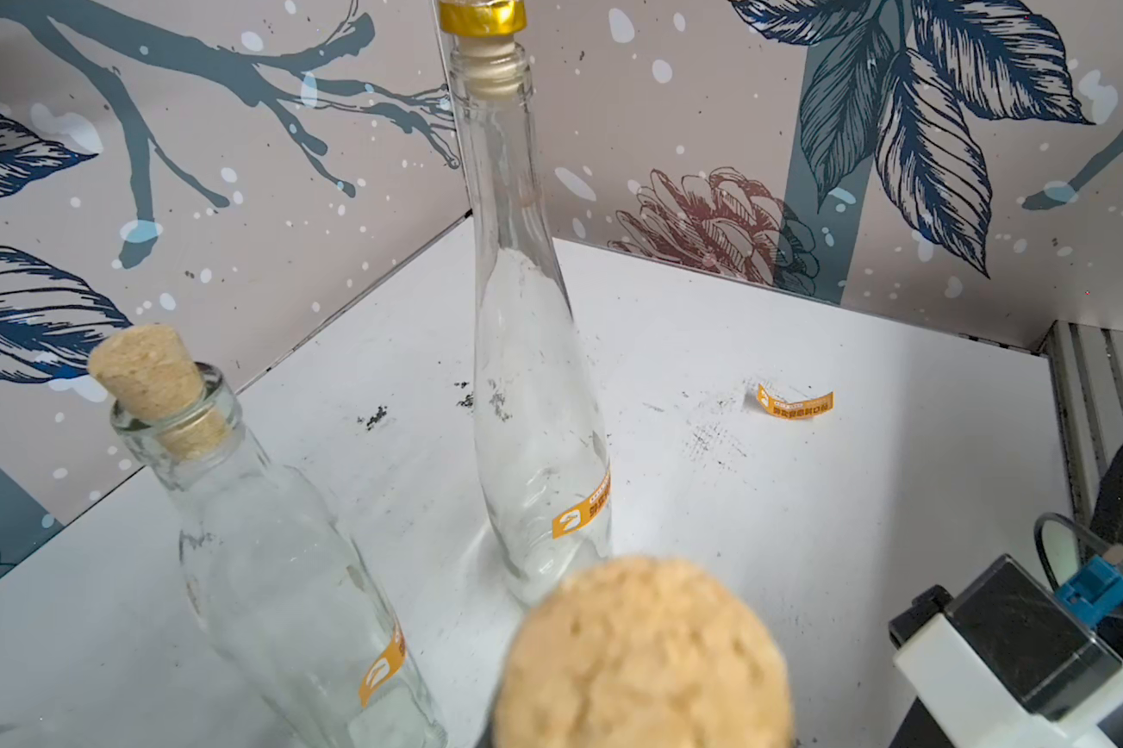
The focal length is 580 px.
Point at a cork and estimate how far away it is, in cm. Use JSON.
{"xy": [143, 364], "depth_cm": 15.9}
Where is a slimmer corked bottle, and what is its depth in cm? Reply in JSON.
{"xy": [286, 598], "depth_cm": 20.8}
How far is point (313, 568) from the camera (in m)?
0.21
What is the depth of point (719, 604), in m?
0.07
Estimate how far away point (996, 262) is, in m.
0.61
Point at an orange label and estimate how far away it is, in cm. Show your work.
Position in the image: (585, 512)
Endpoints: (553, 538), (609, 486)
Span in pixels = √((609 − 553)² + (538 − 486)²) = 76 px
Actual span ≈ 4.1 cm
Depth = focal length × actual span ÷ span in pixels = 580 × 4.1 ÷ 76 = 31.3 cm
